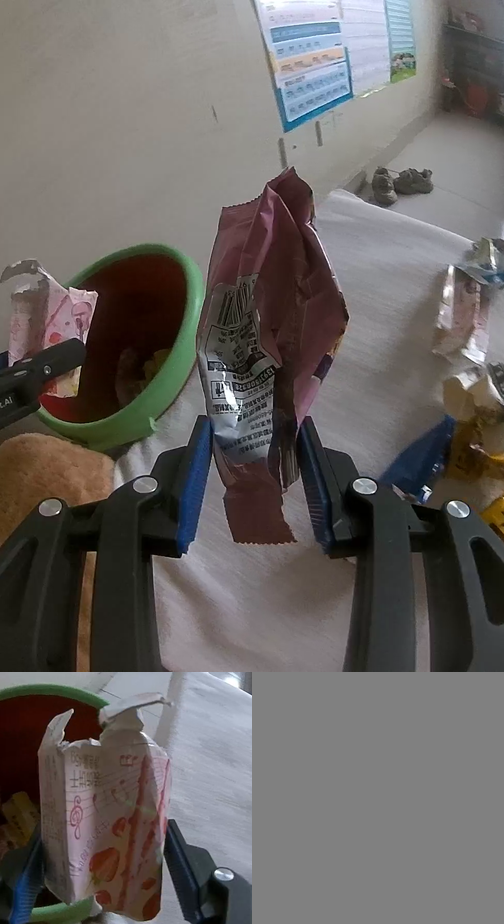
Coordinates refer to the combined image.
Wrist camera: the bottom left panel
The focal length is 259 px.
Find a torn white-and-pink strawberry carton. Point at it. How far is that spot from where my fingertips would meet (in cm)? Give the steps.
Where the fingertips would meet: pixel (107, 829), depth ≈ 13.1 cm
Torn white-and-pink strawberry carton: pixel (105, 816), depth ≈ 9.6 cm
Ahead = object depth - fingertip depth = 9.6 - 13.1 = -3.5 cm
Right of the fingertips ≈ 0.0 cm
Down from the fingertips ≈ -1.4 cm
Total distance = √(ahead² + right² + down²) = √((-3.5)² + 0.0² + (-1.4)²) = 3.8 cm
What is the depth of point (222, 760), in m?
0.30
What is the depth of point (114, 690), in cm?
101.0
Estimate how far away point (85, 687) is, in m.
0.85
